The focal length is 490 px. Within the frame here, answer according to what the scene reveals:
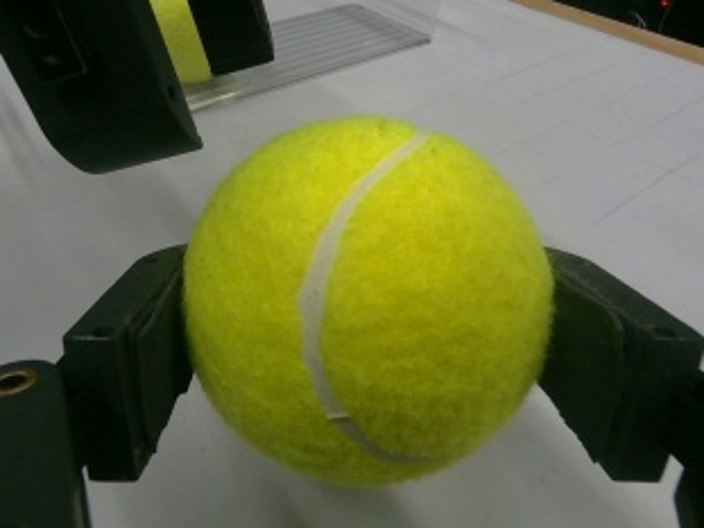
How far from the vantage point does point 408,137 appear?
0.064m

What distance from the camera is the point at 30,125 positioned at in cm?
25.0

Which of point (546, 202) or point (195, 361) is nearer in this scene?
point (195, 361)

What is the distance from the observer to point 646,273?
0.200m

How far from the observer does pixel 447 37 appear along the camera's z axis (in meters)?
0.371

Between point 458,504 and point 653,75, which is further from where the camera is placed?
point 653,75

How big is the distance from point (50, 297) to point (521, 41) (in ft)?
1.170

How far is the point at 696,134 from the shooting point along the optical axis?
28.4 cm

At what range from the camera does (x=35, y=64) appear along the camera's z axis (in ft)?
0.224

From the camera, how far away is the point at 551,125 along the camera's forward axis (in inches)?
11.12

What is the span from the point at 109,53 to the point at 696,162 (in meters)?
0.287

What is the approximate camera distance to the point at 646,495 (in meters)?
0.137

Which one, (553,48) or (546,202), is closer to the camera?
(546,202)

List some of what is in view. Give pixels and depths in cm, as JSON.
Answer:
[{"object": "tennis ball", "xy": [365, 300], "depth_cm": 5.3}, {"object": "tray", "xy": [338, 39], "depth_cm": 35.6}]

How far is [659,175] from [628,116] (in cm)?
6.0

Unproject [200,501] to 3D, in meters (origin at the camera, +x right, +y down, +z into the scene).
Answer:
(-0.040, 0.062, 0.126)

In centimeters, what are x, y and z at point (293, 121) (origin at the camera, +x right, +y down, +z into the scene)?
(-3.3, -7.8, 26.9)

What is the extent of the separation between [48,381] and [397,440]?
1.73 inches
